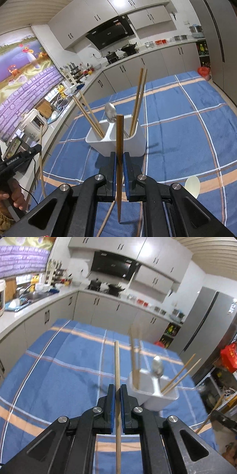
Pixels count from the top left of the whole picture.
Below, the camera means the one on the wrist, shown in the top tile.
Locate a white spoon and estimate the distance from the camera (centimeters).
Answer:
(193, 185), 16.5 centimeters

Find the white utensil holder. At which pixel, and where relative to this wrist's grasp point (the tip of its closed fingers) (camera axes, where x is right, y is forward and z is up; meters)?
(108, 147), offset (-0.029, 0.162, -0.032)

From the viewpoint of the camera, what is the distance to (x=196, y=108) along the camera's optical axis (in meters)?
0.306

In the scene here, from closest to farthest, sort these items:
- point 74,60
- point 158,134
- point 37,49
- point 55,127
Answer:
point 158,134 → point 55,127 → point 37,49 → point 74,60

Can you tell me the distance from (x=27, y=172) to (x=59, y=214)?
3.061ft

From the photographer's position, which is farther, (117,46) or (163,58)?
(117,46)

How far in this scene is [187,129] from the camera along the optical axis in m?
0.273

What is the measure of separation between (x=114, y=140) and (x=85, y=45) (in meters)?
2.748

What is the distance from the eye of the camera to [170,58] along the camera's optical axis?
66.24 inches

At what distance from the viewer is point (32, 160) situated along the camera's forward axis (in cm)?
67.9

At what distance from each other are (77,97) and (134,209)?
1277mm

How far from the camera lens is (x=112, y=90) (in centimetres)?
226.0

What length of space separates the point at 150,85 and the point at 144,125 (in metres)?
0.290

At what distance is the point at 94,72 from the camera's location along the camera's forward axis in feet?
7.523

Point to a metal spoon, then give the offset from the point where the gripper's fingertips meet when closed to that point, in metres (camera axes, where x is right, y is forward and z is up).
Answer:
(111, 114), offset (-0.021, 0.175, 0.057)

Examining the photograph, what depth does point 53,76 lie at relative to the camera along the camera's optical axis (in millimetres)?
1590

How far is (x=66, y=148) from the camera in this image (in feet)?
1.593

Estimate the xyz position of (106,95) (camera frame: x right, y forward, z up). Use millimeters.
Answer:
(-217, 1956, 413)

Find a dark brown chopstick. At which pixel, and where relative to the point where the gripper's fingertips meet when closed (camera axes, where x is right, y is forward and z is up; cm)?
[119,131], offset (0.1, -1.9, 3.3)

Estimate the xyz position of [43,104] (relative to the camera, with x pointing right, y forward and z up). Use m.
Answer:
(-1.065, 1.334, 0.214)

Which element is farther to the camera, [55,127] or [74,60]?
[74,60]
